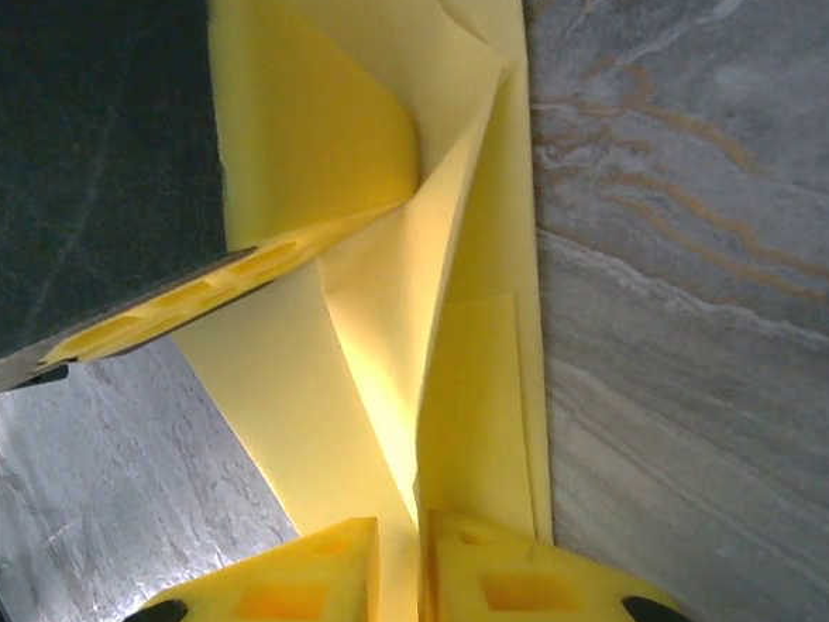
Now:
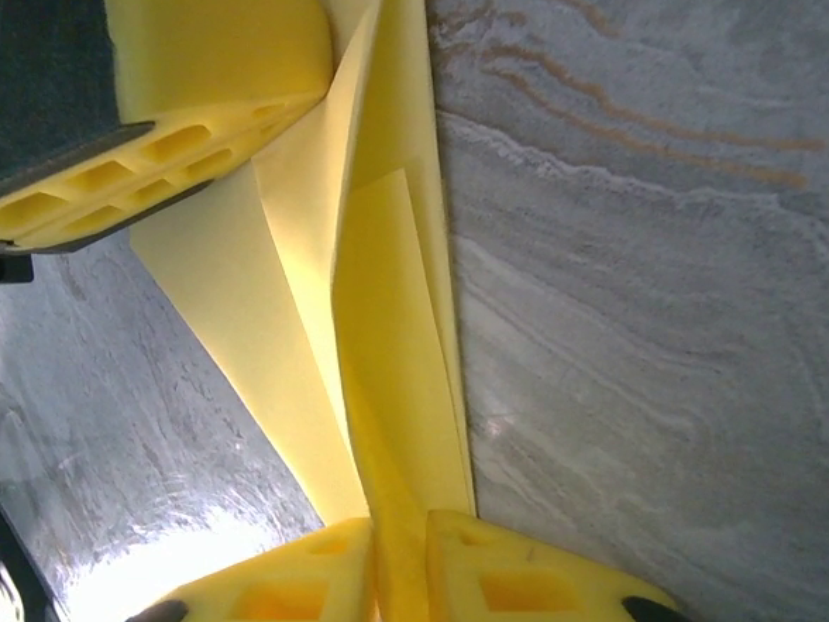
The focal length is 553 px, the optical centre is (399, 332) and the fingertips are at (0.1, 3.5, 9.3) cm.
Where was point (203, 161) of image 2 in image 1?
[276, 266]
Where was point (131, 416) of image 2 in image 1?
[158, 511]
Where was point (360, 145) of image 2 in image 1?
[455, 267]
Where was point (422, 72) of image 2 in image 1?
[527, 193]
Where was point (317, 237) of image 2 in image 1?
[399, 352]
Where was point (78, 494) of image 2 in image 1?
[88, 587]
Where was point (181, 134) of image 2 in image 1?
[272, 251]
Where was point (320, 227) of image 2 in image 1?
[404, 345]
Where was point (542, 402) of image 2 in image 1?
[672, 552]
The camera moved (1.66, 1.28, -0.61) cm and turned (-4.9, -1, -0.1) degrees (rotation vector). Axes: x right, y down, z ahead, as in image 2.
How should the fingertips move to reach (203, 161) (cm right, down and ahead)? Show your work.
Same point in image 1: (276, 266)
Lens distortion: small
Without the rotation = (276, 266) rotated by (4.9, 1, 0.1) degrees = (285, 218)
Parallax in x = 285 - 203 = 82 px
Pixels from centre = 285 - 399 = -114 px
Depth = (focal length * move right - pixels from centre * move ahead) / parallax = (553 * 1.66 - (-114) * (-0.61)) / 82 = (917.98 - 69.54) / 82 = 848.44 / 82 = 10.3 cm
Right of the camera = (x - centre x) * depth / focal length = (203 - 399) * 10.3 / 553 = -3.7 cm
Down from the camera = (y - centre y) * depth / focal length = (161 - 332) * 10.3 / 553 = -3.2 cm
From the fingertips = (right, down, depth) - fingertips = (-3.7, -3.2, 10.3) - (0.1, 3.5, 9.3) = (-3.8, -6.7, 1.0) cm
Is that point where the fingertips would close? no
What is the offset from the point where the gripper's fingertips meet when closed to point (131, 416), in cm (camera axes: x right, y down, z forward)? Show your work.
Same point in image 1: (158, 511)
Lens distortion: small
Without the rotation = (158, 511) rotated by (4.9, 1, 0.1) degrees = (175, 459)
Parallax in x = 175 - 131 = 44 px
Pixels from centre = 175 - 399 = -224 px
Depth = (focal length * move right - pixels from centre * move ahead) / parallax = (553 * 1.66 - (-224) * (-0.61)) / 44 = (917.98 - 136.64) / 44 = 781.34 / 44 = 17.8 cm
Right of the camera = (x - centre x) * depth / focal length = (131 - 399) * 17.8 / 553 = -8.6 cm
Down from the camera = (y - centre y) * depth / focal length = (416 - 332) * 17.8 / 553 = 2.7 cm
From the fingertips = (right, down, depth) - fingertips = (-8.6, 2.7, 17.8) - (0.1, 3.5, 9.3) = (-8.7, -0.8, 8.5) cm
Is that point where the fingertips would close? no
